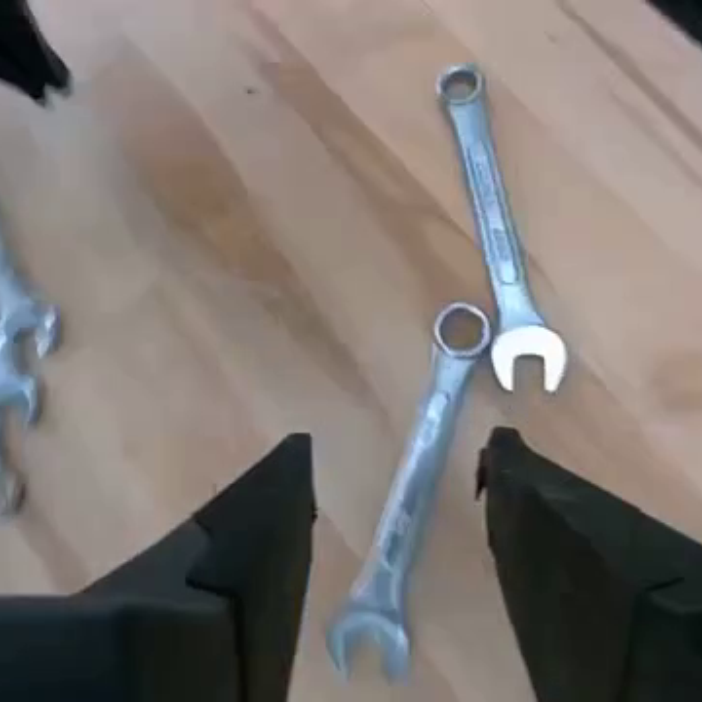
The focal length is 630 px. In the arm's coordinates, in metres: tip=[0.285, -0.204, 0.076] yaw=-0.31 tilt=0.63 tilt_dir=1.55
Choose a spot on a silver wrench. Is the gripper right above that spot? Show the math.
Silver wrench: pixel (404, 486)
Going straight down, the gripper lands at: (437, 487)
Gap right in the image ≈ -0.011 m
Gap up in the image ≈ 0.001 m
Image right, in the arm's axes = (cos(yaw), sin(yaw)) = (cos(-0.31), sin(-0.31)) = (0.952, -0.305)
Image up, in the arm's axes = (-sin(yaw), cos(yaw)) = (0.305, 0.952)
Move = gap right × image right + gap up × image up = -0.011 × (0.952, -0.305) + 0.001 × (0.305, 0.952) = (-0.010, 0.004) m
Goal = tip + move = (0.285, -0.204) + (-0.010, 0.004) = (0.275, -0.200) m
Length of the move = √((-0.010)² + 0.004²) = 0.011 m
Lined up (within 0.02 m)? 0.011 < 0.02, so yes
